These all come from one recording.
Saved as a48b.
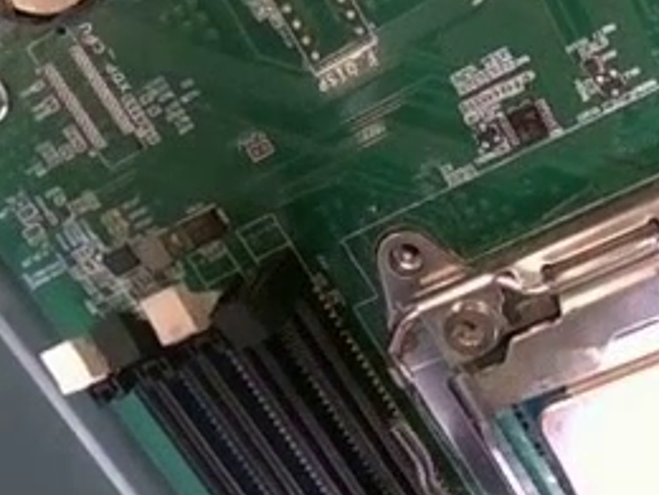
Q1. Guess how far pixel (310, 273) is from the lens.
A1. About 15.9 centimeters from the camera.

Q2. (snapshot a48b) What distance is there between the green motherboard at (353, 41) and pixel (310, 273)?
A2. That's roughly 3.8 centimeters.

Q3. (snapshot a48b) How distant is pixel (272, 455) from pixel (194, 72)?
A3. About 6.5 centimeters apart.

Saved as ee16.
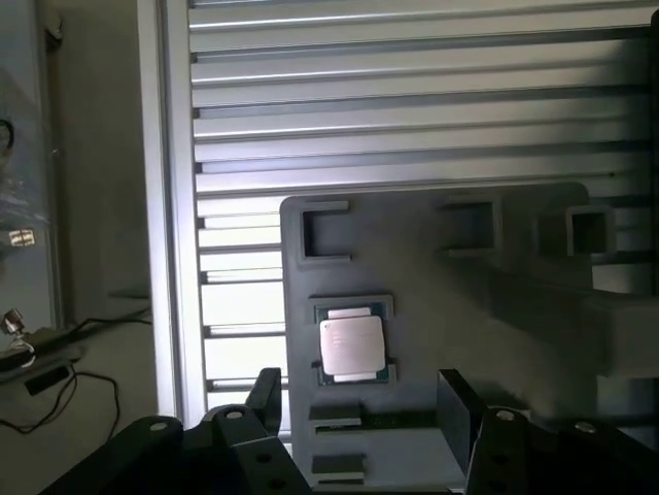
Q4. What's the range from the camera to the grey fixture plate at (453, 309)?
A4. 28.4 centimeters from the camera.

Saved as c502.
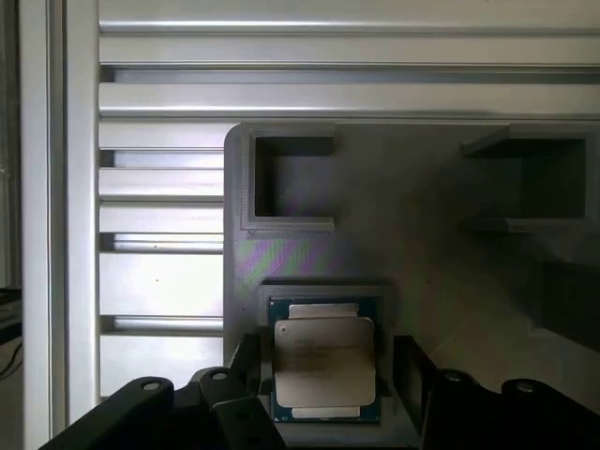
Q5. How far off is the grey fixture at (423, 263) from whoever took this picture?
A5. It's 16.6 centimeters away.

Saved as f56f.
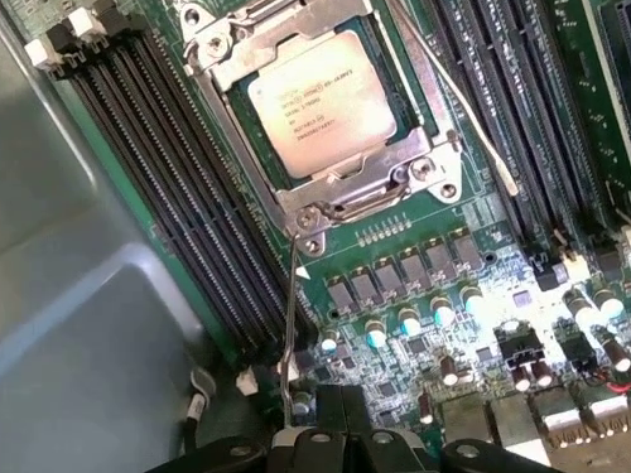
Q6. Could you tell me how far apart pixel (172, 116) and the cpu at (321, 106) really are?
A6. That's roughly 5.8 centimeters.

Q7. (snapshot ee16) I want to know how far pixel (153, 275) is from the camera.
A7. Somewhere near 29.4 centimeters.

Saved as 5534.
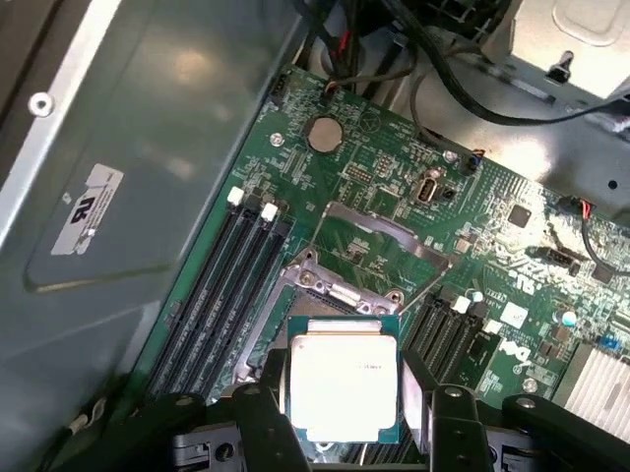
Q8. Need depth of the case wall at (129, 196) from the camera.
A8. I'd estimate 13.7 centimeters.

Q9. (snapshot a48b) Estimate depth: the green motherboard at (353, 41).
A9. Looks like 14.2 centimeters.

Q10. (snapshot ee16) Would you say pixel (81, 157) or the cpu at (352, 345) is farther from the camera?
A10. Pixel (81, 157) is deeper.

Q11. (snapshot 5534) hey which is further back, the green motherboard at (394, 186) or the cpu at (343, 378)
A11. That's the green motherboard.

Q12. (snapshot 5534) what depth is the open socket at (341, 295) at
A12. 21.8 centimeters from the camera.

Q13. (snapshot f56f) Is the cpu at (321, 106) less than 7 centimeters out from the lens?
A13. Nope

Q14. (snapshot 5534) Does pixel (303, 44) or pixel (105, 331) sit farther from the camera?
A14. Pixel (303, 44) lies farther out.

